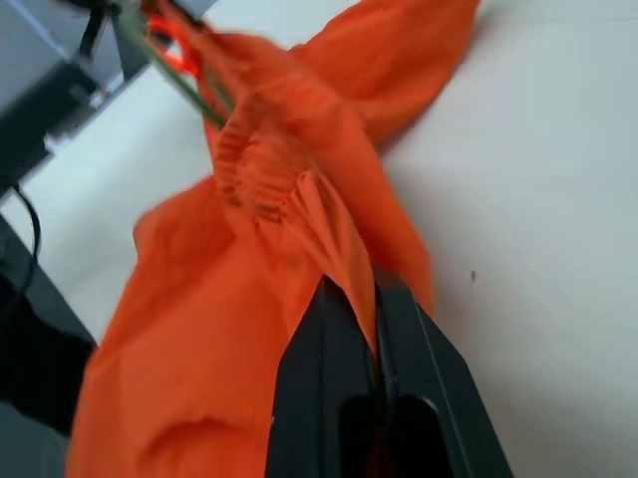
Relative to the camera, point (380, 41) sits at a depth of 24.4 cm.
Of point (336, 257) and point (462, 27), the more distant from the viewpoint is point (462, 27).
Seen from the camera, of point (320, 358) and point (231, 138) the further one is point (231, 138).
